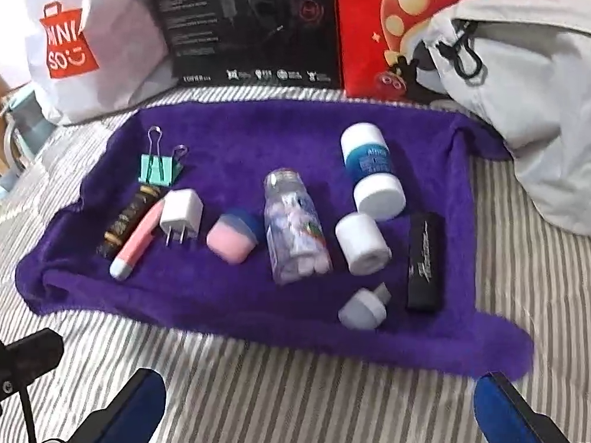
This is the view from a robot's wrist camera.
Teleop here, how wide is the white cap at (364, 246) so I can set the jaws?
2.7 cm
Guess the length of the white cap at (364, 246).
4.2 cm
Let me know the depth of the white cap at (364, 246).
22.7 cm
